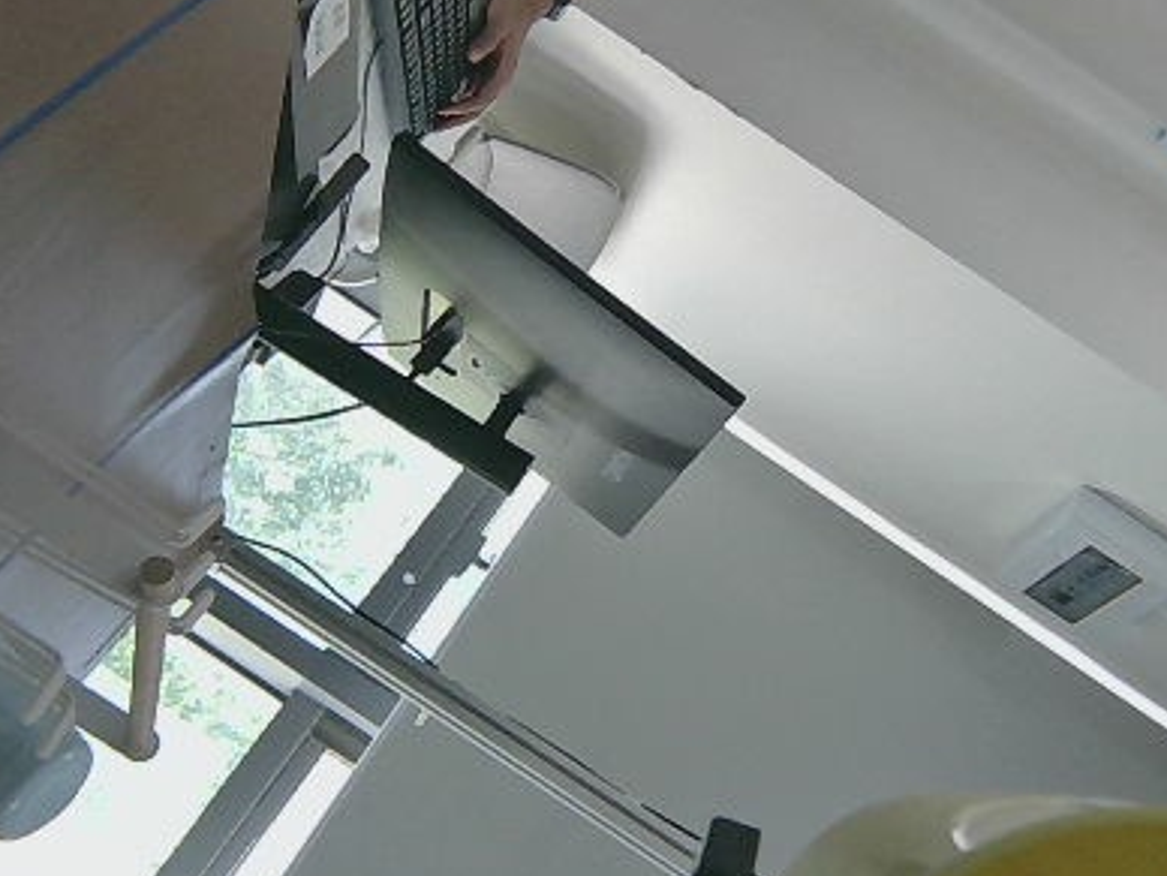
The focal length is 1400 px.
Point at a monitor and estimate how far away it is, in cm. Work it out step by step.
Location: (500, 329)
Endpoints: (380, 233), (681, 468)
Apparent span = √((681 - 380)² + (468 - 233)²) = 382 px
Physical span ≈ 31.3 cm
Depth = focal length · physical span / apparent span = 1400 · 31.3 / 382 = 114.7 cm
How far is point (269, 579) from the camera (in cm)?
134.1
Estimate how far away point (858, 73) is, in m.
2.465
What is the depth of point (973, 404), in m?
2.582
